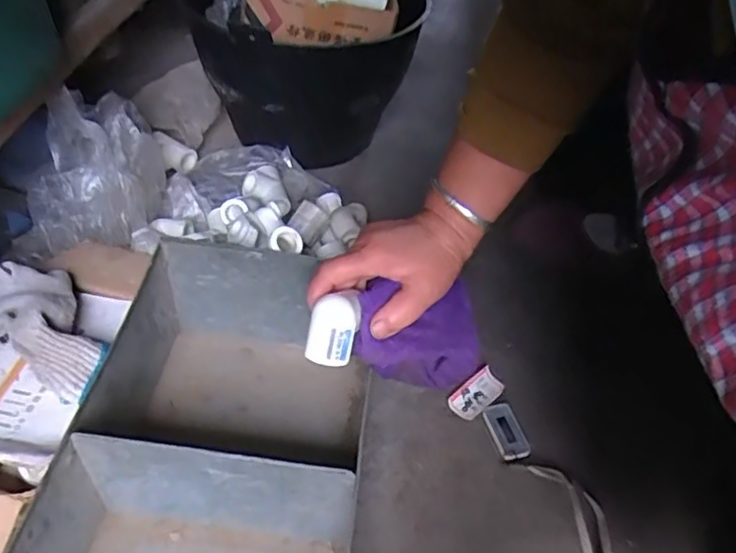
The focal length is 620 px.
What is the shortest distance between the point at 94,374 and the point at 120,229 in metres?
0.206

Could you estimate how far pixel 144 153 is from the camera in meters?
0.644

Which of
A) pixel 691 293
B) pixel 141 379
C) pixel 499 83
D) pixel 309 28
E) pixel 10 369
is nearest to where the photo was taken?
pixel 691 293

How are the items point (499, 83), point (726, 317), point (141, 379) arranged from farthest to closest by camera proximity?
1. point (141, 379)
2. point (499, 83)
3. point (726, 317)

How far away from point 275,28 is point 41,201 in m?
0.316

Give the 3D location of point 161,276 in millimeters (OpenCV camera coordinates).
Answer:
(-184, 0, 549)

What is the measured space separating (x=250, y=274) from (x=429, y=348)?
0.639ft

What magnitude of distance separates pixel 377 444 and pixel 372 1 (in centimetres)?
51.2

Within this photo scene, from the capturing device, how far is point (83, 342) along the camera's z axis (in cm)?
45.7

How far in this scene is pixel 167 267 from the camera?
0.560m

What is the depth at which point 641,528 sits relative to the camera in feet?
1.763

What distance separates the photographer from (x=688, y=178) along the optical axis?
0.262 meters

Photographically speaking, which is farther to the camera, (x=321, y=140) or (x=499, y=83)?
(x=321, y=140)

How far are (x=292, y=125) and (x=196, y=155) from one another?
154 millimetres

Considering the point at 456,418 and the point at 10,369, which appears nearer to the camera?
the point at 10,369

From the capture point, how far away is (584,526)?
526 mm

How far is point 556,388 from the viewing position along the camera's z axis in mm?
623

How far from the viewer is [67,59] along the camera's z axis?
0.616 meters

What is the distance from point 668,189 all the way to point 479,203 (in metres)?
0.185

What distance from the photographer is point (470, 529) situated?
52.5 centimetres

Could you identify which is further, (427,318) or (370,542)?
(370,542)

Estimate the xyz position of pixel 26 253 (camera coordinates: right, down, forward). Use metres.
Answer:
(-0.340, -0.023, 0.609)

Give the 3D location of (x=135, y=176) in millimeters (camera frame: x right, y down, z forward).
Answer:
(-235, -101, 619)
